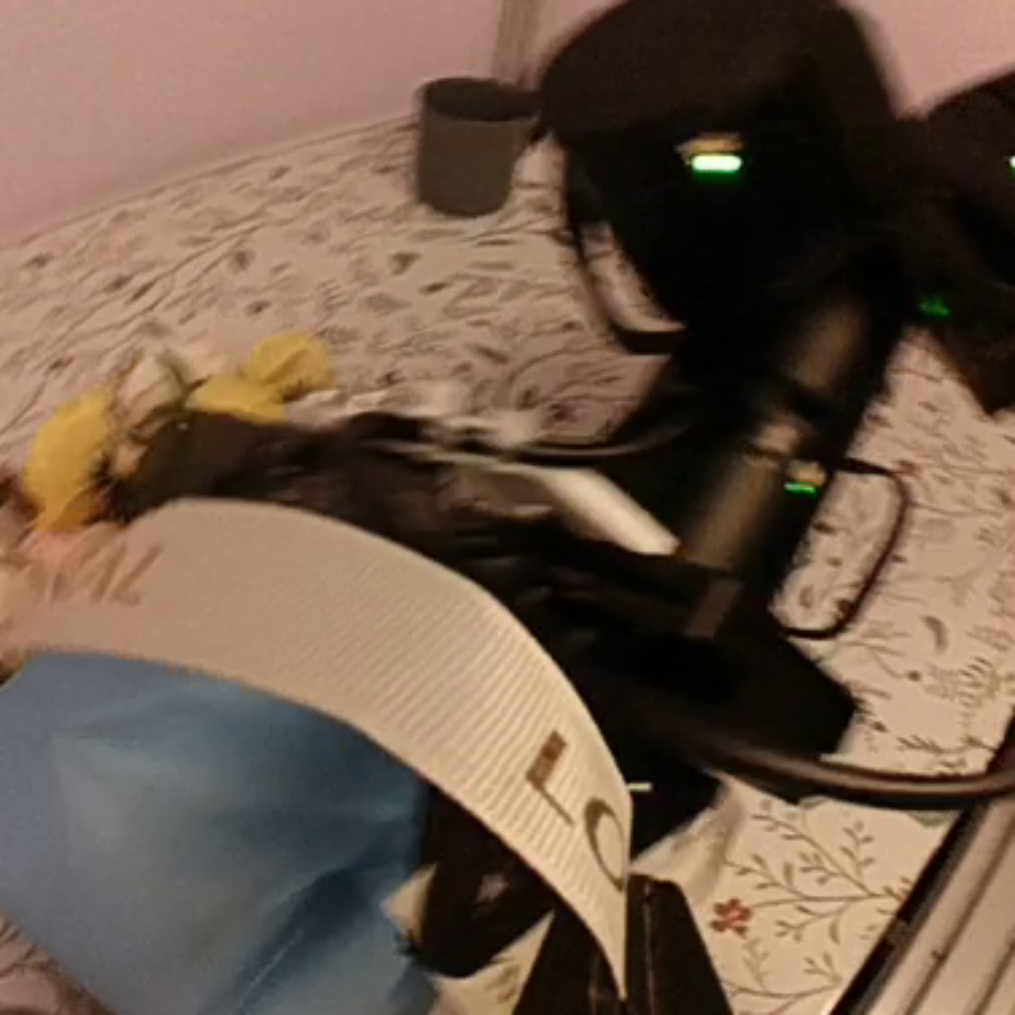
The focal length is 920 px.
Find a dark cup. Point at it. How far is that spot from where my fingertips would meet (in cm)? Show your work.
Where the fingertips would meet: at (622, 917), depth: about 9.4 cm
Dark cup: at (469, 114), depth: about 71.2 cm
Ahead = object depth - fingertip depth = 71.2 - 9.4 = 61.8 cm
Right of the fingertips: about -12.3 cm
Down from the fingertips: about -32.9 cm
Distance = sqrt(ahead^2 + right^2 + down^2) = sqrt(61.8^2 + (-12.3)^2 + (-32.9)^2) = 71.1 cm
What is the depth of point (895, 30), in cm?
65.4
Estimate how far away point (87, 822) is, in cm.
24.3
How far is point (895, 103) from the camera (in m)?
0.180
